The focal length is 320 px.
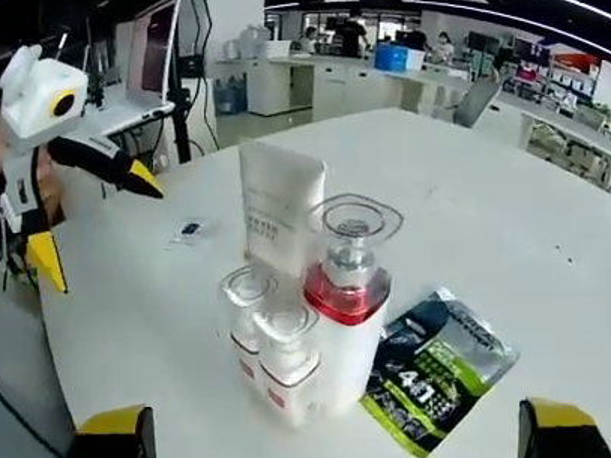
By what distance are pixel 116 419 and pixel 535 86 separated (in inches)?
205.98

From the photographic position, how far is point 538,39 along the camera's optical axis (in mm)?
3496

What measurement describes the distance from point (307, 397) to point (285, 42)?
3925 mm

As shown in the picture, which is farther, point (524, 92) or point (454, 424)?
point (524, 92)

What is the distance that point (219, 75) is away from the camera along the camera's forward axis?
375.0cm

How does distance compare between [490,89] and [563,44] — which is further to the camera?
[563,44]

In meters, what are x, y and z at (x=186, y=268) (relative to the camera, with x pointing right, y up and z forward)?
(-0.143, -0.044, 0.361)

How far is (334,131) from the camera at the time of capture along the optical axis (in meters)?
0.801

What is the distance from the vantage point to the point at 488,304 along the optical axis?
0.301 meters

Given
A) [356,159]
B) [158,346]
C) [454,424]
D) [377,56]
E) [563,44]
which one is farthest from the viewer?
[563,44]

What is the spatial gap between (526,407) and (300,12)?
6.181m

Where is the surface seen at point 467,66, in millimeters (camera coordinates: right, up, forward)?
(2702, 2939, 4489)

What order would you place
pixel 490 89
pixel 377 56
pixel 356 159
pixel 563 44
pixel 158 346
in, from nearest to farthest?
pixel 158 346, pixel 356 159, pixel 490 89, pixel 377 56, pixel 563 44

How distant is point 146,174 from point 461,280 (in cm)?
36.7

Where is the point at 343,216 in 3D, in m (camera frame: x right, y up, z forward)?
(0.017, 0.005, 0.141)

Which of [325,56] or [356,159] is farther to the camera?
[325,56]

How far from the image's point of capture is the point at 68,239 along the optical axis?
0.425 m

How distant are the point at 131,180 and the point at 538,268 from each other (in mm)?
511

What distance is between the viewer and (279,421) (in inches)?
8.19

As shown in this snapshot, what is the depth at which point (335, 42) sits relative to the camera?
4449mm

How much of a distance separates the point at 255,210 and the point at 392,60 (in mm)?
2785

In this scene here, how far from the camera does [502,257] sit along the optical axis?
36.8cm

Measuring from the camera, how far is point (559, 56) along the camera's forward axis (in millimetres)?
3364
